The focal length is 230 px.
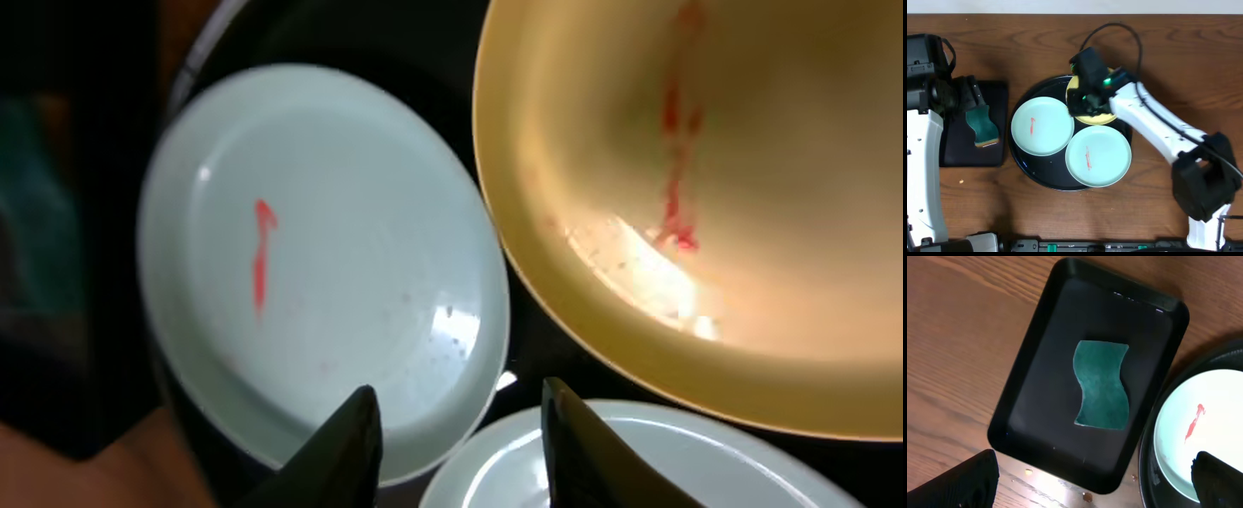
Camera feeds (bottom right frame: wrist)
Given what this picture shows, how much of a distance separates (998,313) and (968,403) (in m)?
0.140

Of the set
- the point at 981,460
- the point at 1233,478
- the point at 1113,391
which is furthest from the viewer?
the point at 1113,391

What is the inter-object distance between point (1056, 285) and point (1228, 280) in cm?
24.7

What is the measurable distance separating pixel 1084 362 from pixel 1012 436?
15.4cm

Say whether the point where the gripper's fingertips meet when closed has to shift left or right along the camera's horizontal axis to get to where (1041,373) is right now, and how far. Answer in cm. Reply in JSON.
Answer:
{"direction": "left", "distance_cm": 5.5}

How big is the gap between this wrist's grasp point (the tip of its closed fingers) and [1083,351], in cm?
21.8

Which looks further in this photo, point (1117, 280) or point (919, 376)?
point (919, 376)

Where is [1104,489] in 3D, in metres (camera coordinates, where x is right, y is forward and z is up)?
(0.039, 0.297, -0.143)

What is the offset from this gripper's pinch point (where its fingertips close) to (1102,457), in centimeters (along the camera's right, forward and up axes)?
(3.3, 23.3, -7.5)

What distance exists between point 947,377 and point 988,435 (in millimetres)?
119

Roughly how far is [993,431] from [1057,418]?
8.8 centimetres

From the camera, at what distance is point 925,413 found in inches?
14.18

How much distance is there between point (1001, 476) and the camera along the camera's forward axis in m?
0.347

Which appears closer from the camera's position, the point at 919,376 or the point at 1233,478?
the point at 1233,478

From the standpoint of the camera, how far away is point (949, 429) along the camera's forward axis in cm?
35.6

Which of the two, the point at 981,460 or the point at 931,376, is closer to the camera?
the point at 981,460

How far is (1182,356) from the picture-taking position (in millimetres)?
315

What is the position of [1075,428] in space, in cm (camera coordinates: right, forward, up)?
(0.1, 33.2, -6.8)

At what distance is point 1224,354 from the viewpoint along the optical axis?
302 mm

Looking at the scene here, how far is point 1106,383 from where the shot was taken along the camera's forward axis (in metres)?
0.298

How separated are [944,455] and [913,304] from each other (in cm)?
23.0

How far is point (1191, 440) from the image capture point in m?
0.308

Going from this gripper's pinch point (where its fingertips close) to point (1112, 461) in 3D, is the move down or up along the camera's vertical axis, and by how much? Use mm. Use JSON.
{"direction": "down", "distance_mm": 81}

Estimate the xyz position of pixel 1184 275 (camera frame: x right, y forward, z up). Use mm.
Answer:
(158, 313, 154)

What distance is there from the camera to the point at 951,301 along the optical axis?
1.158 feet

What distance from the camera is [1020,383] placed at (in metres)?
0.337

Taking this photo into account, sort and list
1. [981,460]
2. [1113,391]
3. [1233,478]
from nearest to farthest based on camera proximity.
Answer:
[1233,478]
[981,460]
[1113,391]
